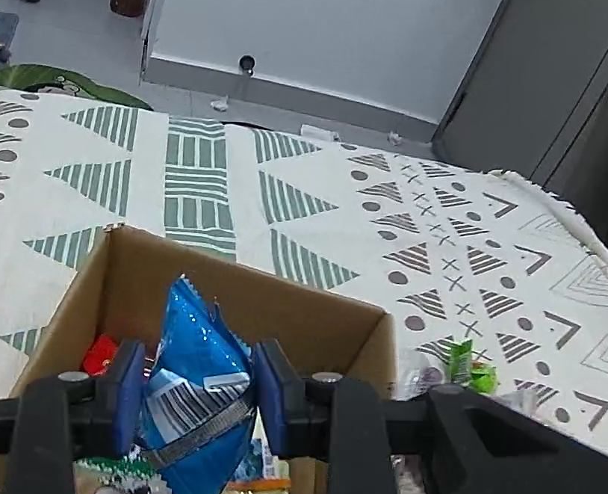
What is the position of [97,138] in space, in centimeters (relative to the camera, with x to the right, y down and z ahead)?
(-17.9, -9.5, 45.5)

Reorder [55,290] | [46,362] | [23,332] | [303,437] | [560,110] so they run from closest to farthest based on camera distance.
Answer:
[303,437]
[46,362]
[23,332]
[55,290]
[560,110]

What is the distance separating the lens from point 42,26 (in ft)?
4.775

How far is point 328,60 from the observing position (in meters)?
1.503

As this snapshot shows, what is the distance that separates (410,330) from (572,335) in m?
0.184

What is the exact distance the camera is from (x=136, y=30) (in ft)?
5.248

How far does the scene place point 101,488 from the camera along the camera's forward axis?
192mm

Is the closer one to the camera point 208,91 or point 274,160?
point 274,160

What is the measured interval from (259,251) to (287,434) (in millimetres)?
323

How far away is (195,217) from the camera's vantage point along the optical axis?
431mm

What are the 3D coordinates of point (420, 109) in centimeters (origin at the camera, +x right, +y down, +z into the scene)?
(37.0, -41.5, 166.0)

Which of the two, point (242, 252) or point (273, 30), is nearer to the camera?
point (242, 252)

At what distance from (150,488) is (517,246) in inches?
17.59

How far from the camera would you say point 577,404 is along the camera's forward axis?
1.376 ft

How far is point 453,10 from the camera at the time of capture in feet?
4.719

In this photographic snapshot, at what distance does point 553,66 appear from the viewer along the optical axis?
1.235 m

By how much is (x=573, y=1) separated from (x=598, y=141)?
0.763m
